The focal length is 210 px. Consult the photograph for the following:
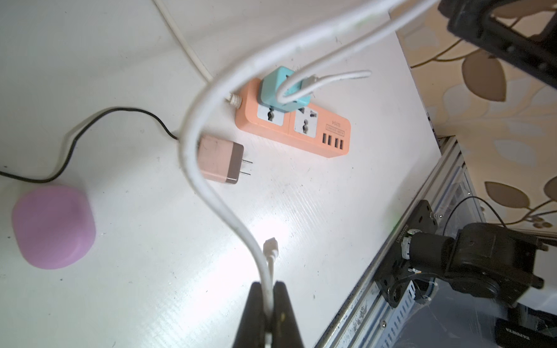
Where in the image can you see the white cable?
(188,149)

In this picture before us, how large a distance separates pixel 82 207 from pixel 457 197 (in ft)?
2.224

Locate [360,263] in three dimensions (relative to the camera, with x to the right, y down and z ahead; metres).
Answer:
(0.130, 0.133, 0.342)

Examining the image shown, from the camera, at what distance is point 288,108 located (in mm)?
221

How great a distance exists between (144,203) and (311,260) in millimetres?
216

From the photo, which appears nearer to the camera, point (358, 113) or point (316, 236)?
point (316, 236)

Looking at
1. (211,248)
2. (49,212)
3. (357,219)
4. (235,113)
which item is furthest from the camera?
(357,219)

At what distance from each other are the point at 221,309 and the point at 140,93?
0.225 meters

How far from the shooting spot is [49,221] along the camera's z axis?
0.142 m

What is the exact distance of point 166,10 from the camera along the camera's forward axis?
0.211 metres

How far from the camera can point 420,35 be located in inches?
18.74

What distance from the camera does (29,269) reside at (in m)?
0.153

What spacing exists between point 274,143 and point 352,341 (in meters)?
0.299

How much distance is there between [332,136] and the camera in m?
0.282

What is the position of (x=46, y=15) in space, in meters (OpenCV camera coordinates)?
(-0.195, -0.125, 0.166)

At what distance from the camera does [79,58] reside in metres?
0.176

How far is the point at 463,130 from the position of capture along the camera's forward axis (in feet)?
1.704
